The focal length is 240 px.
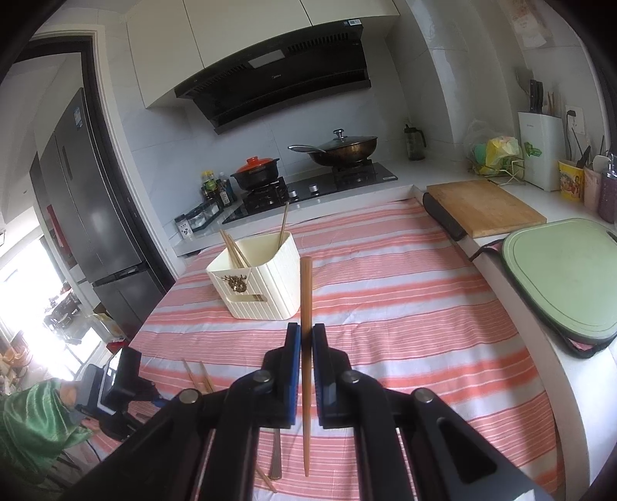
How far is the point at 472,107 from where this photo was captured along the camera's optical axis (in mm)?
570

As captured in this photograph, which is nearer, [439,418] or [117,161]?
[439,418]

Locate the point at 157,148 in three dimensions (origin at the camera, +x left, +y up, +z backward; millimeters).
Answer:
(732, 591, -909)

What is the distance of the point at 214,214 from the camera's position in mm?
1181

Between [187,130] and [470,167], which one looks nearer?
[470,167]

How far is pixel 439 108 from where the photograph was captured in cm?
66.6

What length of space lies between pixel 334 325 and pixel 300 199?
2.096 feet

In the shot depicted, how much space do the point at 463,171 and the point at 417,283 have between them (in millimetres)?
631

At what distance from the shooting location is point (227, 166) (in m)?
1.32

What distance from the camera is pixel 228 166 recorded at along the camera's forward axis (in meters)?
1.31

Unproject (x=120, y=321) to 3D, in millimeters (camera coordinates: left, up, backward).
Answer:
(1389, -416, -1352)

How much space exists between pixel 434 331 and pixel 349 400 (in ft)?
1.00

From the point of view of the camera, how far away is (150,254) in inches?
36.83

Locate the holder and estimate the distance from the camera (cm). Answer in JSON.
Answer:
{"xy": [270, 285], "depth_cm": 40.0}

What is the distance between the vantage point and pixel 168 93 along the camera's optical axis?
2.561ft

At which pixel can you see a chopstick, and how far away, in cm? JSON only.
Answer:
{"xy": [305, 293], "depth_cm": 13.0}

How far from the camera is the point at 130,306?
1.20 metres

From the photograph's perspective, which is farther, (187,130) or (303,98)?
(187,130)

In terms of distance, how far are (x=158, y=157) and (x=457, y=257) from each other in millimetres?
1267
